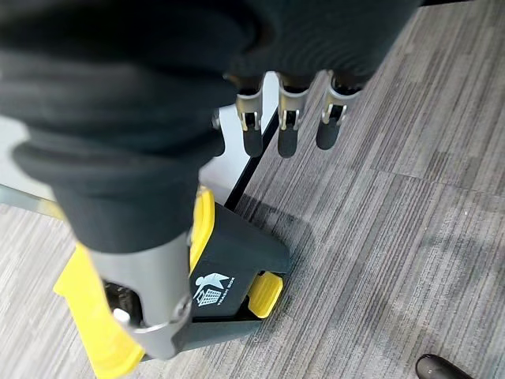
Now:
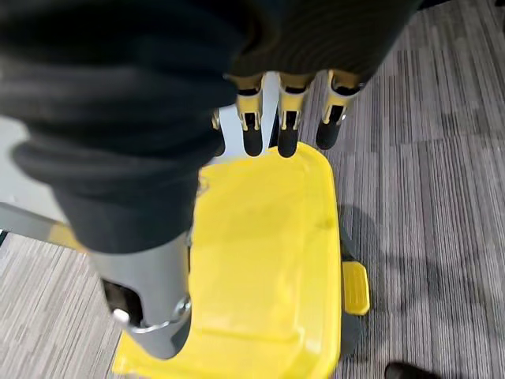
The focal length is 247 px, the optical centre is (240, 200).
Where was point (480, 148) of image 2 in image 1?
[450, 205]
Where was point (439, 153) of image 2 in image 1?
[409, 194]
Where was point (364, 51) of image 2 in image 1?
on the gripper
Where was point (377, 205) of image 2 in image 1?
[328, 226]
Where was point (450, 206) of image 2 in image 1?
[387, 253]
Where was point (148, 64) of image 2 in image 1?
on the gripper
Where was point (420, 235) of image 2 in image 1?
[348, 268]
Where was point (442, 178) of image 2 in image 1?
[396, 221]
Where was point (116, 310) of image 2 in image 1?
on the gripper
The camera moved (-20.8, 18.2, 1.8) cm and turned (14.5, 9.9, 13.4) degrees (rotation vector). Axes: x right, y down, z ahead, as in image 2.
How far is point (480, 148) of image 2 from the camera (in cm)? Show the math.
Same point in image 1: (450, 205)
Lens distortion: small
Without the rotation = (450, 205) rotated by (-14.5, -9.9, -13.4) degrees = (390, 224)
Parallax in x = 390 - 480 = -90 px
Pixels from centre = 390 - 240 = 150 px
Depth = (focal length · move right - pixels from centre · move ahead) / parallax = (247 · (-20.8) - 150 · 1.8) / (-90) = (-5137.6 - 270) / (-90) = -5407.6 / (-90) = 60.1 cm
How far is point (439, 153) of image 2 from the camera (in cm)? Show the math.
Same point in image 1: (409, 194)
Lens distortion: small
Without the rotation = (409, 194) rotated by (-14.5, -9.9, -13.4) degrees = (355, 223)
Parallax in x = 355 - 439 = -84 px
Pixels from centre = 355 - 240 = 115 px
Depth = (focal length · move right - pixels from centre · move ahead) / parallax = (247 · (-20.8) - 115 · 1.8) / (-84) = (-5137.6 - 207) / (-84) = -5344.6 / (-84) = 63.6 cm
